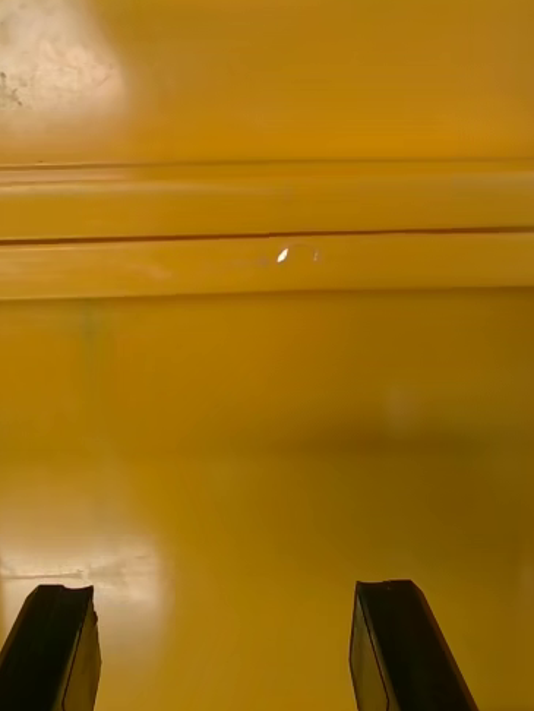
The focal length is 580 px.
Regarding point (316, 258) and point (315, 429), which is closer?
point (316, 258)

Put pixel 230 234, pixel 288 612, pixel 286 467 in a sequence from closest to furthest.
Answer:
pixel 230 234 < pixel 286 467 < pixel 288 612

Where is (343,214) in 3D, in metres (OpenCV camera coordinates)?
(0.020, -0.038, 0.154)

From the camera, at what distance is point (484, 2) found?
20.0 cm

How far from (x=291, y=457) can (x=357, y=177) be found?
13.0 centimetres

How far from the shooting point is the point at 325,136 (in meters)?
0.208

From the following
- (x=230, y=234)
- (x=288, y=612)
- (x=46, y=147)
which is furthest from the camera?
(x=288, y=612)

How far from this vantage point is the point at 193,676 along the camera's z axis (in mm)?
277

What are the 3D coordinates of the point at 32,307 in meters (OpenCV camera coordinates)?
(-0.091, -0.018, 0.217)

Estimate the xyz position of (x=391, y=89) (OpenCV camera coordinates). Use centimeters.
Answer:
(4.5, -9.6, 20.6)

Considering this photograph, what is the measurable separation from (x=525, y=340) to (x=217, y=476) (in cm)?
13.9

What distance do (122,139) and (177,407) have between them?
0.105 metres

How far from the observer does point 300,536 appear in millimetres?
258

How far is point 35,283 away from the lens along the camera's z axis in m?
0.152

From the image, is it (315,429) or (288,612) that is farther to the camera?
(288,612)

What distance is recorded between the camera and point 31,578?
0.832 feet

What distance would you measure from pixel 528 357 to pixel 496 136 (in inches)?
3.50

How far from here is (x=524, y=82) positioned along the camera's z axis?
0.686 feet

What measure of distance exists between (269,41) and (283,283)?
9.8 cm

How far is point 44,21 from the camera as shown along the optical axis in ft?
0.615

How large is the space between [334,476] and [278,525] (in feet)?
0.110

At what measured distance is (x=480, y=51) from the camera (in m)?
0.204

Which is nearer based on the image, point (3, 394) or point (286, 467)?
point (3, 394)
